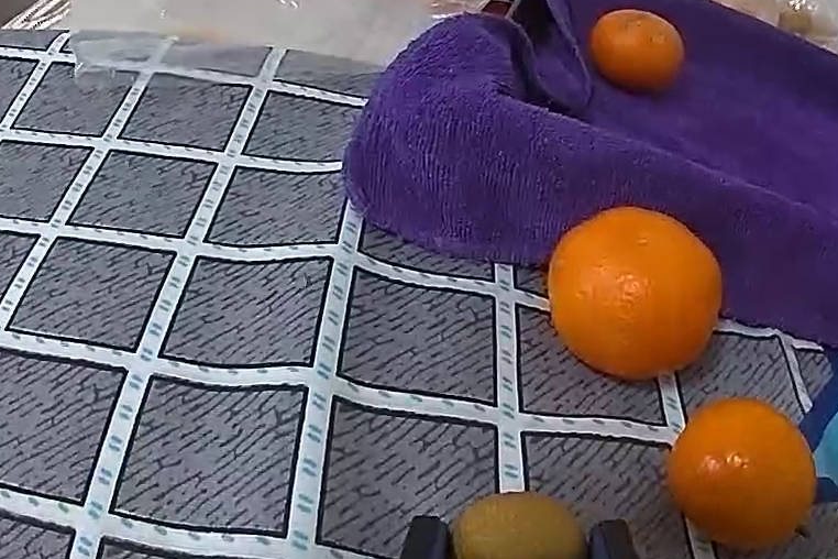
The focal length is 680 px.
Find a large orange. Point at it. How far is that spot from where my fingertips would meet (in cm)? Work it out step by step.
Where the fingertips would meet: at (515, 544), depth ≈ 13.1 cm
Large orange: at (635, 286), depth ≈ 14.6 cm
Ahead = object depth − fingertip depth = 14.6 − 13.1 = 1.5 cm
Right of the fingertips ≈ 2.6 cm
Down from the fingertips ≈ -5.2 cm
Total distance = √(ahead² + right² + down²) = √(1.5² + 2.6² + (-5.2)²) = 6.0 cm
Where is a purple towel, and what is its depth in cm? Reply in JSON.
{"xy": [824, 182], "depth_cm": 26.4}
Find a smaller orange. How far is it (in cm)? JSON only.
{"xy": [738, 460], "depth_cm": 12.9}
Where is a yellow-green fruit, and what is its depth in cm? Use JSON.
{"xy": [518, 545], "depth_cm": 10.9}
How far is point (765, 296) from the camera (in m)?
0.18
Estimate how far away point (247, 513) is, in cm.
11.7
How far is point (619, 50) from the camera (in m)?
0.25
